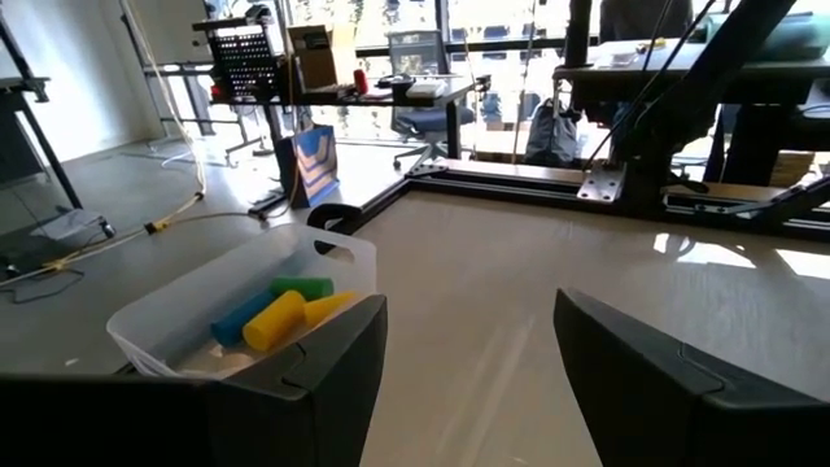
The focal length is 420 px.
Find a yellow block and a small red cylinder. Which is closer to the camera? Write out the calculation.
Yellow block: pixel (269, 328), depth ≈ 37.6 cm
Small red cylinder: pixel (361, 82), depth ≈ 218.9 cm
Comparison: 37.6 < 218.9
Closer to the camera: yellow block
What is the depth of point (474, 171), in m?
0.748
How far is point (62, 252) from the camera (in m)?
2.511
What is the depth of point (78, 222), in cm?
262.7
